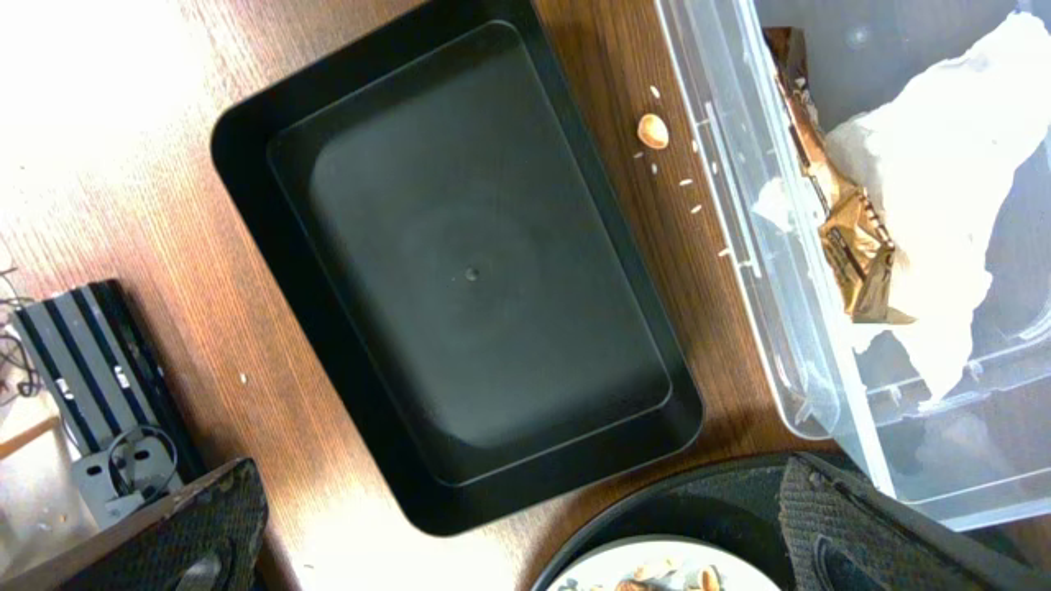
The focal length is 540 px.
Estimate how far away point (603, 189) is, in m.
0.305
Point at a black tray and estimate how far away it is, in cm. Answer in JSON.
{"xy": [411, 166], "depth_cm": 31.4}
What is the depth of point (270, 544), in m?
0.372
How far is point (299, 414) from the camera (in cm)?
35.1
